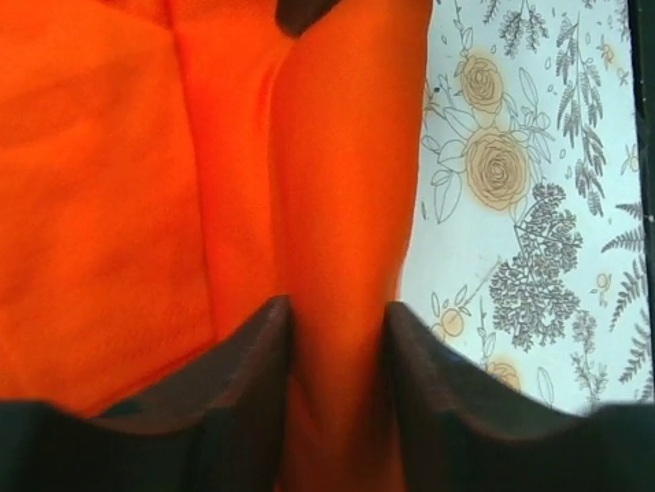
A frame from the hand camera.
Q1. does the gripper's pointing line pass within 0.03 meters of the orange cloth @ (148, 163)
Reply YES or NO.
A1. NO.

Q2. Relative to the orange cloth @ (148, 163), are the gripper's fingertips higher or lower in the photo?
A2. Lower.

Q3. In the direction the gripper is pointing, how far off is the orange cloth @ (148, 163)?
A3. 1.7 inches.

